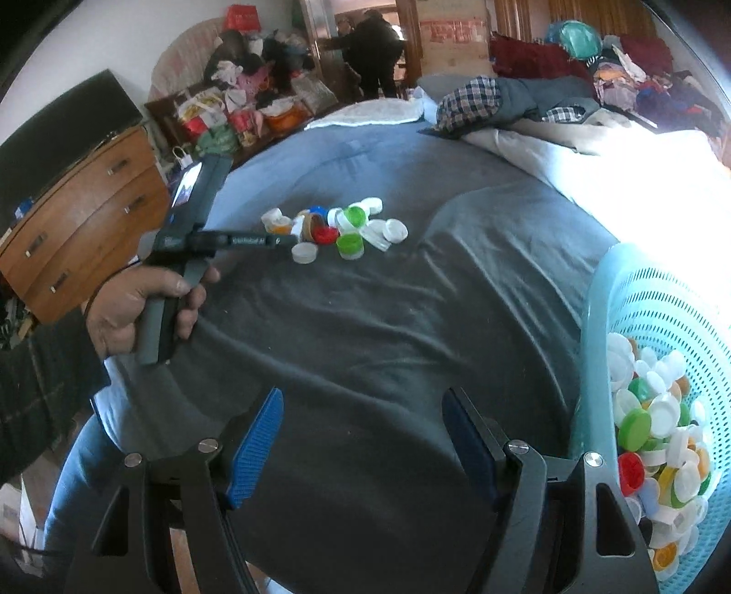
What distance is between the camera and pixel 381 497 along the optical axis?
158 mm

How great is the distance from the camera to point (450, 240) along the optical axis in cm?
32.5

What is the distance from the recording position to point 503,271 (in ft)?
0.936

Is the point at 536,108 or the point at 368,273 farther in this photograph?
the point at 536,108

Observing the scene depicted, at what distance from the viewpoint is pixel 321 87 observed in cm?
148.5

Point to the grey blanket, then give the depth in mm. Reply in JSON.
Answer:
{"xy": [365, 328], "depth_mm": 252}

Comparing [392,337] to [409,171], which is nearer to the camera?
[392,337]

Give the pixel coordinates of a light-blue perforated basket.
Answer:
[608, 283]

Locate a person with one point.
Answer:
(374,50)

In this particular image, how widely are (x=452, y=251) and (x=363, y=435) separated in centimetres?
22.8

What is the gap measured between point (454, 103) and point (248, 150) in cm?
114.8

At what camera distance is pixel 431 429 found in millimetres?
185

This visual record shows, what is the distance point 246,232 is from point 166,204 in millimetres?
1104

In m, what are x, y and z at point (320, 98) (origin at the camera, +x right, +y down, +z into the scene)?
(-0.275, -1.509, 1.510)

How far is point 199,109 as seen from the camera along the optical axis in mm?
992

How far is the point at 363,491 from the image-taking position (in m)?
0.162

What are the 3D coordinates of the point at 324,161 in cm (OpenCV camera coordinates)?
(-8.0, -34.5, 56.1)

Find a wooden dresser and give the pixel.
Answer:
(82, 220)

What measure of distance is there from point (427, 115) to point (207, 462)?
1017 mm

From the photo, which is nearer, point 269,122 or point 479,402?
point 479,402

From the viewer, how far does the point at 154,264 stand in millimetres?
197
